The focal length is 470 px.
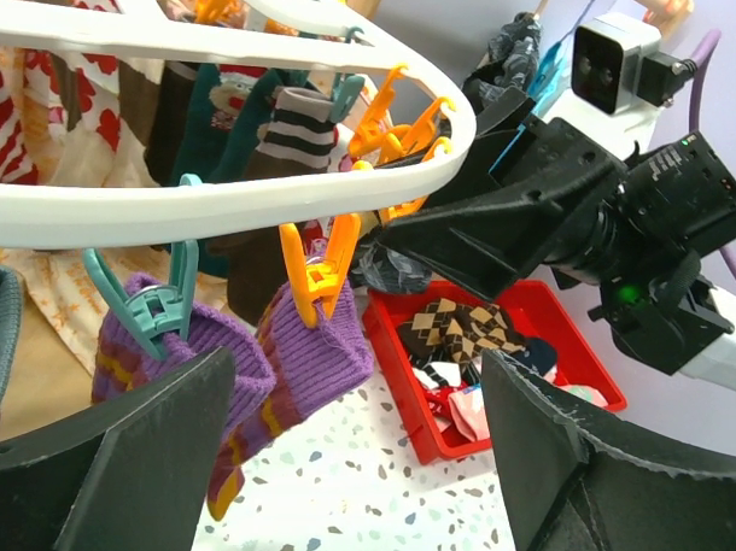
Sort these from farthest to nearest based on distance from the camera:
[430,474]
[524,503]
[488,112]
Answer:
1. [430,474]
2. [488,112]
3. [524,503]

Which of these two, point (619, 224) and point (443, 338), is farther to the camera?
point (443, 338)

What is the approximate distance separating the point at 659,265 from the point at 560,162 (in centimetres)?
12.9

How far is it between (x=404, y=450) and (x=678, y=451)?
0.632m

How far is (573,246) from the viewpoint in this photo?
0.943 ft

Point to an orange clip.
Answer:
(321, 268)

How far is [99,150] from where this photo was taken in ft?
1.743

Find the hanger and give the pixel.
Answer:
(228, 209)

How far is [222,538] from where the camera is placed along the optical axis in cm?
49.8

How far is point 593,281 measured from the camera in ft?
1.073

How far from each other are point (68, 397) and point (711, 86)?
0.983 m

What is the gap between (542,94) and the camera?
64.1cm

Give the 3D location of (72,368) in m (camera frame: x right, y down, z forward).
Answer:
(-0.339, 0.107, 0.545)

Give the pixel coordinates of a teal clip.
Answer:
(151, 305)

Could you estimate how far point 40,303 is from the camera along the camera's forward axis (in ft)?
1.821

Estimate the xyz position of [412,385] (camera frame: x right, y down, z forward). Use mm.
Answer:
(62, 154, 659)

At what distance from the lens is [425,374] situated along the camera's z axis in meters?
0.707

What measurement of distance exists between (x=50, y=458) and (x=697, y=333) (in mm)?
367

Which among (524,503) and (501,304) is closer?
(524,503)

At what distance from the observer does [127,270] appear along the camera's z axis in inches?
24.82
